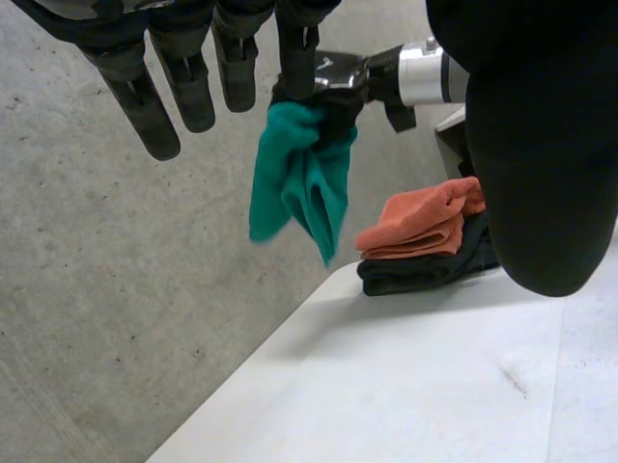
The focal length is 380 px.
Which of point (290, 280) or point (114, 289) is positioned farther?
point (290, 280)

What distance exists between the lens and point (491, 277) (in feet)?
1.822

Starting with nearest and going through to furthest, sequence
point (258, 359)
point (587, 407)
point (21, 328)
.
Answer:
point (587, 407)
point (21, 328)
point (258, 359)

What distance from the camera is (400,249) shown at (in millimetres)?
646

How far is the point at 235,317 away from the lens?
0.752 metres

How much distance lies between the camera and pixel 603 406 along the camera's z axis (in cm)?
29.8

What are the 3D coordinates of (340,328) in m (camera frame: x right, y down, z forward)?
(0.052, 0.162, 0.653)

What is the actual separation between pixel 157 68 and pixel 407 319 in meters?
0.676

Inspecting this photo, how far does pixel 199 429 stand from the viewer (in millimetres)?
581

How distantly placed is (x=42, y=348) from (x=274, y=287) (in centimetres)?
43.5

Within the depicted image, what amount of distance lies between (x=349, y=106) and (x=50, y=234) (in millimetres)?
477

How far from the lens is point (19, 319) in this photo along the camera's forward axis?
51.5 cm

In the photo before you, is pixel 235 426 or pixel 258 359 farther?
pixel 258 359

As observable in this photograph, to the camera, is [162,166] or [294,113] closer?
[294,113]

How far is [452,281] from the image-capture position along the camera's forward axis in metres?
0.604

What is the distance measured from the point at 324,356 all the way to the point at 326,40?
0.969 metres

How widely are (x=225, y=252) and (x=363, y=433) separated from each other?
474 millimetres

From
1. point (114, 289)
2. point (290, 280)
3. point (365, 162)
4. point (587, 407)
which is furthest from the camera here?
point (365, 162)

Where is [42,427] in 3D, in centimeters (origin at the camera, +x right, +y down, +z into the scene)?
(-36.0, 26.0, 50.5)

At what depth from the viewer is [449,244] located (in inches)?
23.10

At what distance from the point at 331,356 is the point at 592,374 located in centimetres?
33.7

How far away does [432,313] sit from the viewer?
546mm

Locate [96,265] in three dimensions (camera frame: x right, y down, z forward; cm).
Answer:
(-34.0, 4.9, 59.9)
